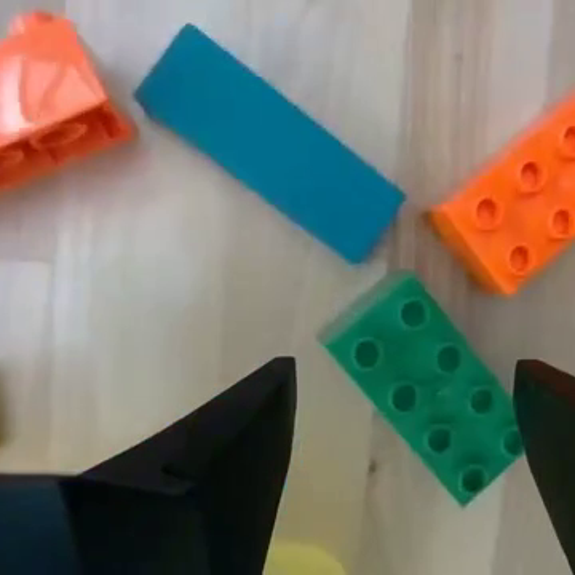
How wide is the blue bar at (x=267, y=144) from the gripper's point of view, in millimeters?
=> 25 mm.
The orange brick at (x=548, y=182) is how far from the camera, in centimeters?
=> 14.5 cm.
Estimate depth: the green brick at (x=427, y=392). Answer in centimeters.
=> 14.0 cm.
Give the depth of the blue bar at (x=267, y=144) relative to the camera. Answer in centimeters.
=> 13.4 cm.
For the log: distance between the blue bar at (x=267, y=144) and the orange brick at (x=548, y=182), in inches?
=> 3.1 in.
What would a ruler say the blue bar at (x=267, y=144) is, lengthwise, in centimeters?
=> 7.2 cm.
